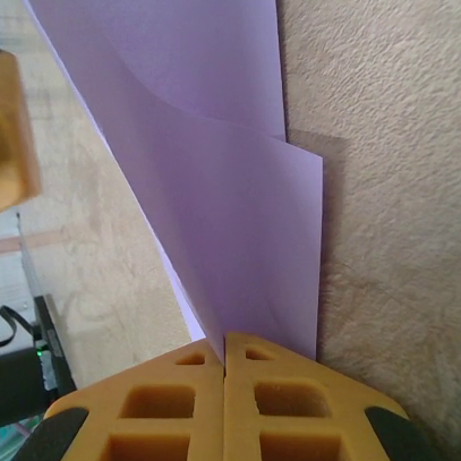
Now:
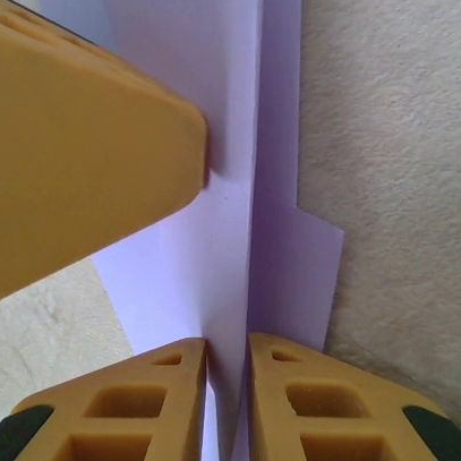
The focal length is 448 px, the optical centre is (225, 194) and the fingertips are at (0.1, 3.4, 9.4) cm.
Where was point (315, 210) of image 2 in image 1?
[294, 122]
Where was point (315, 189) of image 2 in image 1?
[292, 98]
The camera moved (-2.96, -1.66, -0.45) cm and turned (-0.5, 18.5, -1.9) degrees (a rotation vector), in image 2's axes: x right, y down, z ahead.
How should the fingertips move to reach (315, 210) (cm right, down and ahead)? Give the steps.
In image 1: (294, 122)
Lens distortion: small
Without the rotation = (294, 122) rotated by (0.5, -18.5, 1.9) degrees = (151, 118)
Disparity in x = 151 - 315 = -164 px
Pixels from centre = 151 - 225 = -74 px
Depth = (focal length * move right - pixels from centre * move ahead) / disparity = (448 * (-2.96) - (-74) * (-0.45)) / (-164) = (-1326.08 - 33.3) / (-164) = -1359.38 / (-164) = 8.3 cm
Right of the camera = (x - centre x) * depth / focal length = (315 - 225) * 8.3 / 448 = 1.7 cm
Down from the camera = (y - centre y) * depth / focal length = (210 - 194) * 8.3 / 448 = 0.3 cm
Offset = (right, down, depth) - fingertips = (1.7, 0.3, 8.3) - (0.1, 3.4, 9.4) = (1.6, -3.1, -1.1) cm
Would closing now pinch that exact spot? no
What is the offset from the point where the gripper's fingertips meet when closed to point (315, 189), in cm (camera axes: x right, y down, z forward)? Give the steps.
In image 1: (292, 98)
Lens distortion: small
Without the rotation = (292, 98) rotated by (0.5, -18.5, 1.9) degrees = (149, 93)
Disparity in x = 149 - 315 = -166 px
Pixels from centre = 149 - 225 = -76 px
Depth = (focal length * move right - pixels from centre * move ahead) / disparity = (448 * (-2.96) - (-76) * (-0.45)) / (-166) = (-1326.08 - 34.2) / (-166) = -1360.28 / (-166) = 8.2 cm
Right of the camera = (x - centre x) * depth / focal length = (315 - 225) * 8.2 / 448 = 1.6 cm
Down from the camera = (y - centre y) * depth / focal length = (189 - 194) * 8.2 / 448 = -0.1 cm
Offset = (right, down, depth) - fingertips = (1.6, -0.1, 8.2) - (0.1, 3.4, 9.4) = (1.5, -3.5, -1.2) cm
Would closing now pinch that exact spot? no
